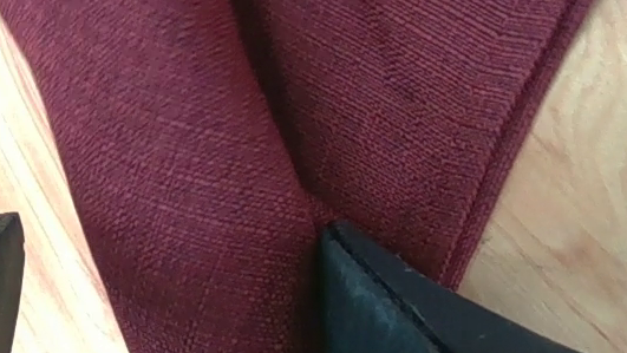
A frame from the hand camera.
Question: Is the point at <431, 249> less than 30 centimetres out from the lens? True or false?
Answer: True.

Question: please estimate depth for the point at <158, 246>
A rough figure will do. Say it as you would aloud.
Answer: Fourteen centimetres.

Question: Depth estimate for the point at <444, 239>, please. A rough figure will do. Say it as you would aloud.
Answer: Sixteen centimetres.

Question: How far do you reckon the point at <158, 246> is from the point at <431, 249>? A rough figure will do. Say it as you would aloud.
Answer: Five centimetres.

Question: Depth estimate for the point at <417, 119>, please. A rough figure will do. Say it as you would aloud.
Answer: Fifteen centimetres.

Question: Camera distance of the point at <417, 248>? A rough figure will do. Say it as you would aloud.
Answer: Sixteen centimetres.

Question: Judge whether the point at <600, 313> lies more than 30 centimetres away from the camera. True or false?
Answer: False.

